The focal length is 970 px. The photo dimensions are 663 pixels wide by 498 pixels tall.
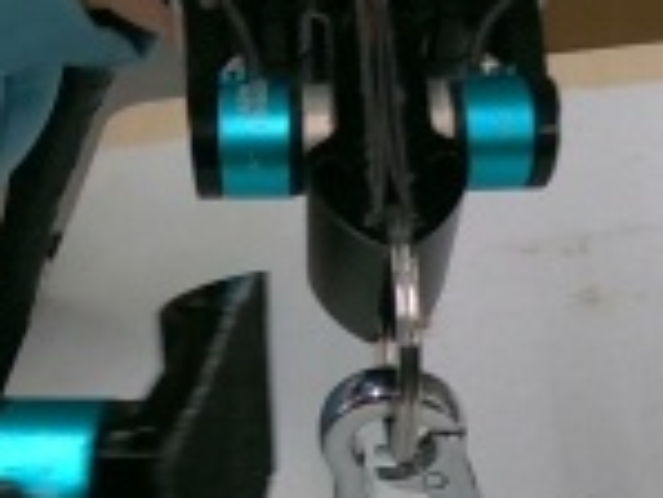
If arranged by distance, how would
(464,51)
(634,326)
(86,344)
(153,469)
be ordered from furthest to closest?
(86,344)
(634,326)
(464,51)
(153,469)

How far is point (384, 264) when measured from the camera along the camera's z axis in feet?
0.410

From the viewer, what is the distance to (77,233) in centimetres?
50.3

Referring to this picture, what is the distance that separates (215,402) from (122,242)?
41.0cm

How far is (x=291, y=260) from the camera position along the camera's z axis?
0.454 meters

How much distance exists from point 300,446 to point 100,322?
13.0 centimetres

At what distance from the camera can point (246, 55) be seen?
0.140 meters

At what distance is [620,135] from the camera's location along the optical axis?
501 millimetres

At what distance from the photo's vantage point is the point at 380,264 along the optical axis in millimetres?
126

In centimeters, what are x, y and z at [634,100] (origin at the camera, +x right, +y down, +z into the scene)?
(16.8, -8.2, 53.1)

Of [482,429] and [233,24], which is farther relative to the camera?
[482,429]

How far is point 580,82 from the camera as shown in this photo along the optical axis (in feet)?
1.892

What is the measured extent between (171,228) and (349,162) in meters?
0.367

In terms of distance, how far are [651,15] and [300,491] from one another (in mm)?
1899

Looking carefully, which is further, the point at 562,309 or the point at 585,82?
the point at 585,82

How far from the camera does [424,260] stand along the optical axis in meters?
0.126

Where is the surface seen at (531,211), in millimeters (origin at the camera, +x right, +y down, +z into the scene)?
(96, -18, 457)
